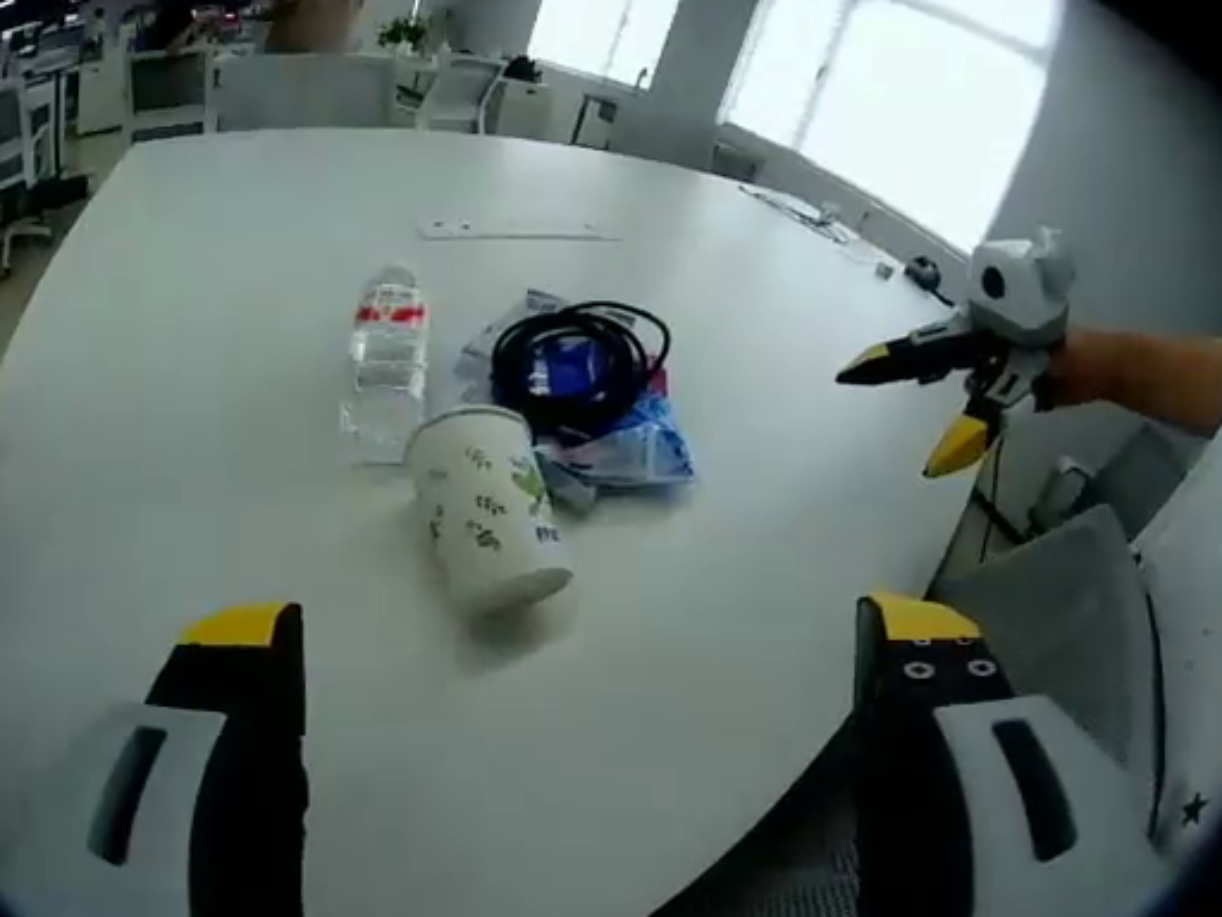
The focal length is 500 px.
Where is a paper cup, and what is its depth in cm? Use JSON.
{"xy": [483, 500], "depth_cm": 20.4}
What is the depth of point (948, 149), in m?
1.77
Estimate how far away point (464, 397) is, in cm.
32.0
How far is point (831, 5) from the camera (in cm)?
196.9
